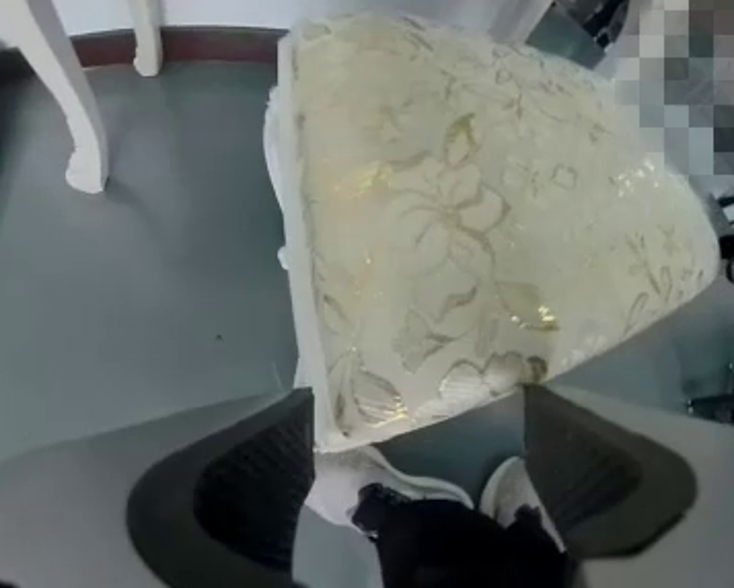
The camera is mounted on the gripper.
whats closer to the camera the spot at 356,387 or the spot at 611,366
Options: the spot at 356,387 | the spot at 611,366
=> the spot at 356,387
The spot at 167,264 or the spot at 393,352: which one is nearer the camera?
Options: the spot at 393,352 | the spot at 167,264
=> the spot at 393,352
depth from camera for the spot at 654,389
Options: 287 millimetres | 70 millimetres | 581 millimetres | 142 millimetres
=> 581 millimetres
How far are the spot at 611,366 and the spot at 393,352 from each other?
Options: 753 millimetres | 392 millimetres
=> 753 millimetres
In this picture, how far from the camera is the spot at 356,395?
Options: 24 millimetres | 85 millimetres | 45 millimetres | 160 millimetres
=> 85 millimetres
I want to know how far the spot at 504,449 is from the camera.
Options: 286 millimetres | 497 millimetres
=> 497 millimetres
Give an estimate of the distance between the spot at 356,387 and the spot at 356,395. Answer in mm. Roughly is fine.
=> 2 millimetres.
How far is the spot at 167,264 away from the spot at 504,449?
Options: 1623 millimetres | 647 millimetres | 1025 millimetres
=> 647 millimetres
